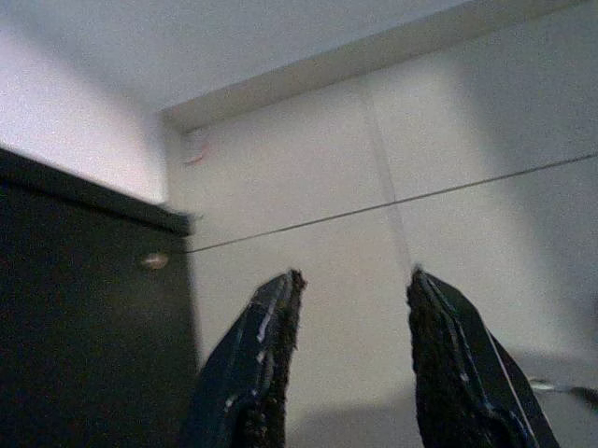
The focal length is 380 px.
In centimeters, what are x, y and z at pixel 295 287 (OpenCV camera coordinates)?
(-0.2, 1.8, 10.9)

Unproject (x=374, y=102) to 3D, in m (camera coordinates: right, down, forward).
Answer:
(0.144, -0.243, 0.764)

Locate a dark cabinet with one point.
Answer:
(84, 309)

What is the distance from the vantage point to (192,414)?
6.6cm

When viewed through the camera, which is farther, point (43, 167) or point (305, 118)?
point (305, 118)

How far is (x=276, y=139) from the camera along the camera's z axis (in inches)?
32.53

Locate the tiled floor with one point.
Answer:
[420, 120]

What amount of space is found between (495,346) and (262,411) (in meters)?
0.048

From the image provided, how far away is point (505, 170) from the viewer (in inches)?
25.53

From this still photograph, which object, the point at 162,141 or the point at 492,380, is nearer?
the point at 492,380

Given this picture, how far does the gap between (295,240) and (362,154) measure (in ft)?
0.695

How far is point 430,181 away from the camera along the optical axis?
0.684 metres

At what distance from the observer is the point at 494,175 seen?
65.1cm

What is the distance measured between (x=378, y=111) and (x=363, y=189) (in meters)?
0.164

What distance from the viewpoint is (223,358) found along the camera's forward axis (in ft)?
0.246

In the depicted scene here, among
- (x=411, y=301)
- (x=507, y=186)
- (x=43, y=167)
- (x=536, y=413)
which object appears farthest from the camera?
(x=507, y=186)

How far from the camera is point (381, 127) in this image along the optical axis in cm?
74.4

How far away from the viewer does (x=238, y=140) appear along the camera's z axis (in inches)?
33.61

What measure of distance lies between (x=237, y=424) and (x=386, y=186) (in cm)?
67.3
